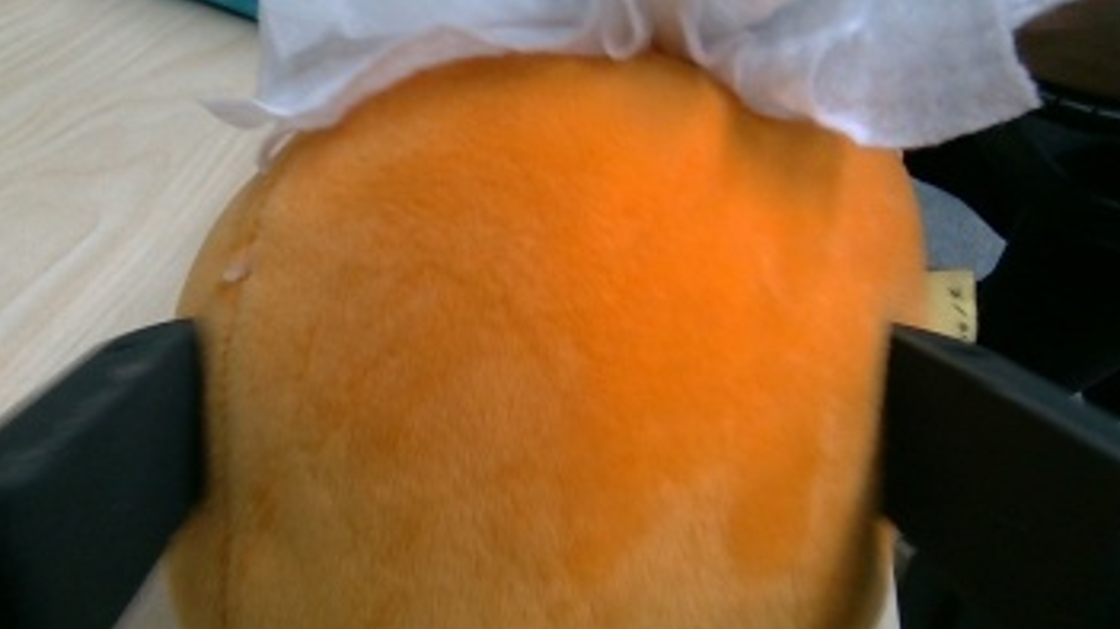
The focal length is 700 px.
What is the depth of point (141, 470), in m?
0.07
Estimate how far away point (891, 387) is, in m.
0.08
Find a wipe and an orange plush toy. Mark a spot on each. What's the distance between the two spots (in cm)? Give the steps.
Wipe: pixel (866, 52), depth: about 7.8 cm
Orange plush toy: pixel (556, 276), depth: about 7.1 cm
Gap in the image plane: about 4.5 cm
Depth gap = 7.8 - 7.1 = 0.7 cm
Total distance = sqrt(gap in the image plane^2 + depth gap^2) = sqrt(4.5^2 + 0.7^2) = 4.6 cm
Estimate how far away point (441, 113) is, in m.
0.08
